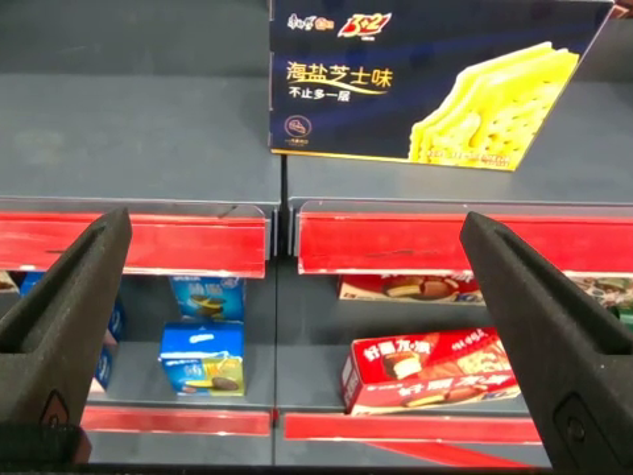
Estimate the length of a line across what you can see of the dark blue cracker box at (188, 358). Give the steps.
Actual span ≈ 9.5 cm
Edge pixels: (160, 358), (241, 358)
Span in the image = 241 − 160 = 81 px
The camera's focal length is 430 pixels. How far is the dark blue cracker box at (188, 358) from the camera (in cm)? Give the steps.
Depth = focal length × actual span / span in the image = 430 × 9.5 / 81 = 50.4 cm
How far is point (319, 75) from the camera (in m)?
0.24
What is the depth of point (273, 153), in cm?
28.8
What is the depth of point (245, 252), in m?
0.27
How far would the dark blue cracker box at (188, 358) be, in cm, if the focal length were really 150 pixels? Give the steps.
Depth = focal length × actual span / span in the image = 150 × 9.5 / 81 = 17.6 cm
